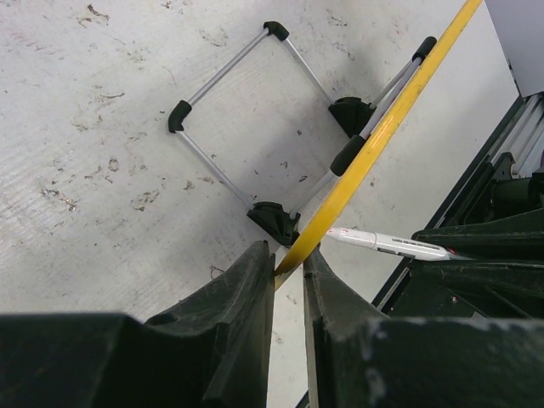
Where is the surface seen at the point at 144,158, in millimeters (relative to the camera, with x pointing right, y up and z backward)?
(-94, 33, -278)

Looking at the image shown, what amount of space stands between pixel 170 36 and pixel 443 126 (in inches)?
14.68

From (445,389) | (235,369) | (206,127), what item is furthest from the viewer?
(206,127)

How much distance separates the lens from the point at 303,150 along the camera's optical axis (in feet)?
1.176

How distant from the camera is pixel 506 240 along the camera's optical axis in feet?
0.622

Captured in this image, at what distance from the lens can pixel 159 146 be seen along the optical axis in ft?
0.935

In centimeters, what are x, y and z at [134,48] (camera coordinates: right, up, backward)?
(-10.2, 11.5, -28.2)

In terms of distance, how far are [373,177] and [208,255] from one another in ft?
0.693

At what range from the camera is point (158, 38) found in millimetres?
292

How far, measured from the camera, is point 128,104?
276 millimetres

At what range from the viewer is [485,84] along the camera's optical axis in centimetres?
57.1

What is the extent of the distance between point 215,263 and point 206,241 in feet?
0.062

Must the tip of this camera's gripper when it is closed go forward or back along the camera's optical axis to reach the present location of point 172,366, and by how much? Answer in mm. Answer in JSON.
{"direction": "back", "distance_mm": 104}

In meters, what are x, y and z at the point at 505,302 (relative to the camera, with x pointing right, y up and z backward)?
(0.131, -0.055, -0.196)

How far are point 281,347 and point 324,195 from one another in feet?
0.488

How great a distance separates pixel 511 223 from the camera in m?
0.192

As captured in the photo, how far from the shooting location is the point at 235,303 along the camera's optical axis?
0.280 ft

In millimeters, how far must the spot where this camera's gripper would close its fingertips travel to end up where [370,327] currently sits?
116

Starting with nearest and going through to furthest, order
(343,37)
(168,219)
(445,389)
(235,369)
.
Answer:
(445,389)
(235,369)
(168,219)
(343,37)

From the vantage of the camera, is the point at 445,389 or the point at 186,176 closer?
the point at 445,389

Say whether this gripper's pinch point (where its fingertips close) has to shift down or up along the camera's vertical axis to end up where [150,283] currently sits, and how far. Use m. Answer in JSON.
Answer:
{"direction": "down", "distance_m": 0.039}

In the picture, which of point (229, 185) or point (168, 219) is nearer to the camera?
point (168, 219)

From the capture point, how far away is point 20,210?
0.237 meters

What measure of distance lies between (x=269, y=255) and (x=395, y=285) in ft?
1.075

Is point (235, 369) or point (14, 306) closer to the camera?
point (235, 369)

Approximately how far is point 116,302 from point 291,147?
0.197m

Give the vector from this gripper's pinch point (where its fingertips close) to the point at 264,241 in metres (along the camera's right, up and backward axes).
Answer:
(-0.009, 0.003, -0.003)
